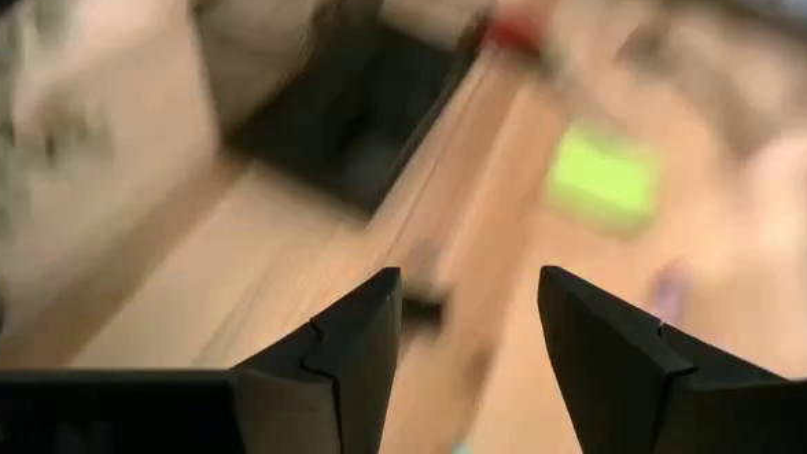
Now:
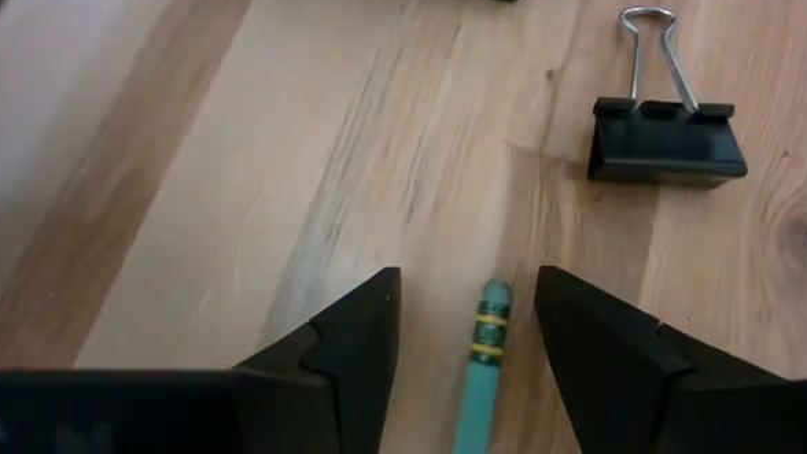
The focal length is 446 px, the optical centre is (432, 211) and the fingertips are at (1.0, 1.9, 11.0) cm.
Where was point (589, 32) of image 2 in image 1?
[404, 239]
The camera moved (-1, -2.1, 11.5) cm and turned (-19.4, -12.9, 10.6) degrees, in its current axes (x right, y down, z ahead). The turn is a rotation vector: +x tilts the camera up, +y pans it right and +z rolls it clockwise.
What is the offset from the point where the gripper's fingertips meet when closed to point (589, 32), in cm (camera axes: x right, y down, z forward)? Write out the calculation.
In image 1: (404, 239)
Lens distortion: small
Without the rotation = (404, 239) rotated by (19.4, 12.9, -10.6) degrees = (498, 80)
Disparity in x = 498 - 589 = -91 px
Pixels from centre = 498 - 432 = 66 px
Depth = (focal length × move right - pixels from centre × move ahead) / disparity = (446 × (-1) - 66 × 11.5) / (-91) = (-446 - 759) / (-91) = -1205 / (-91) = 13.2 cm
Right of the camera = (x - centre x) × depth / focal length = (589 - 432) × 13.2 / 446 = 4.6 cm
Down from the camera = (y - centre y) × depth / focal length = (32 - 211) × 13.2 / 446 = -5.3 cm
From the fingertips = (right, down, depth) - fingertips = (4.6, -5.3, 13.2) - (1.0, 1.9, 11.0) = (3.6, -7.2, 2.2) cm
Between the fingers? no
